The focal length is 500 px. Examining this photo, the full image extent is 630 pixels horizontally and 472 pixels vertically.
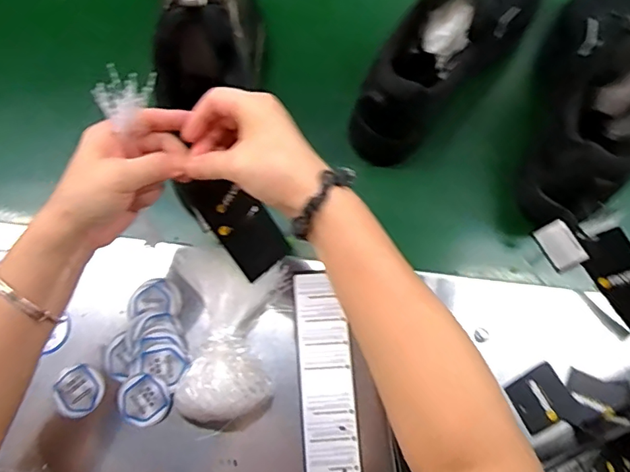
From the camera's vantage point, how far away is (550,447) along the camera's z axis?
47.3 centimetres

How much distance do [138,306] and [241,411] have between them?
148 mm

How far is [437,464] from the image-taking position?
0.307 m

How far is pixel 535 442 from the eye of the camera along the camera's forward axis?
47.3 cm

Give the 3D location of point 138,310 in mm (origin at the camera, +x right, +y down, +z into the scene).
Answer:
(-175, 74, 493)

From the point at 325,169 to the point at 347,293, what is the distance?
0.282 feet

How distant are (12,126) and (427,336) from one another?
55.1 cm

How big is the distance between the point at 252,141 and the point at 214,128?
53 mm

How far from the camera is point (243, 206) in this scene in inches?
17.65

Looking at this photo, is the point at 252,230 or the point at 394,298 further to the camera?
the point at 252,230

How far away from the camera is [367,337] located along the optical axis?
13.38 inches

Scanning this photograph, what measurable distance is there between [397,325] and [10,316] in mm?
279

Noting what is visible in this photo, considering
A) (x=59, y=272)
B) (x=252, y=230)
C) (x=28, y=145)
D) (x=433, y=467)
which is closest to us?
(x=433, y=467)

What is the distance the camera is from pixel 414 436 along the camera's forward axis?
319 millimetres

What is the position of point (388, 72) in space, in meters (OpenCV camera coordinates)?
(0.068, -0.152, 0.471)

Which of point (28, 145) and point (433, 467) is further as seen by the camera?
point (28, 145)

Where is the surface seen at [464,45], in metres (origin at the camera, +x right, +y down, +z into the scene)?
(0.146, -0.187, 0.500)

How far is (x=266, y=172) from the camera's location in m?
0.351

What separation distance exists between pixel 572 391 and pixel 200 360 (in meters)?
0.350

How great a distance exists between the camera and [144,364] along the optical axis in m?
0.471

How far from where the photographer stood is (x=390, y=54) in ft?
1.688

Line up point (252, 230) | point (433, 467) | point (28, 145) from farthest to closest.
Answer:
point (28, 145) → point (252, 230) → point (433, 467)

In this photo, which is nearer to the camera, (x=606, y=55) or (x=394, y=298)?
(x=394, y=298)
